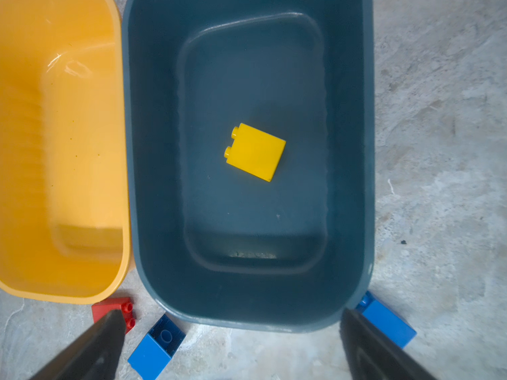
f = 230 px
Q: Which direction, left or right, would you tug the yellow-orange container at (43,49) to get it nearer the middle of the image?
A: right
Q: Which half of the photo should I crop off to keep the part of the yellow-orange container at (43,49), right or left?
A: right
Q: Which half of the picture would contain the blue lego at (152,355), left or right, after a flip that keeps the left and right edges where they are?
A: left
